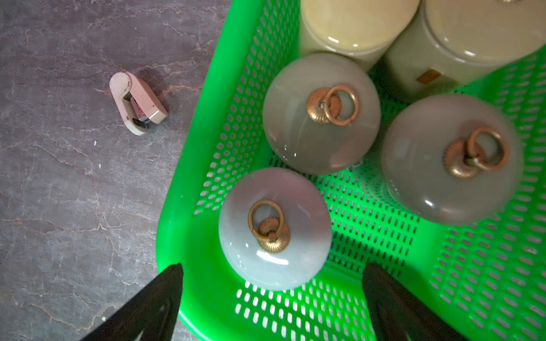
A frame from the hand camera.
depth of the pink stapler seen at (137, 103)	23.0 centimetres.
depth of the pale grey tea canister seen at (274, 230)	12.8 centimetres.
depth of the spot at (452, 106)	12.4 centimetres.
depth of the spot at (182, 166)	13.9 centimetres.
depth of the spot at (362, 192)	21.3 centimetres.
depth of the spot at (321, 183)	21.8 centimetres.
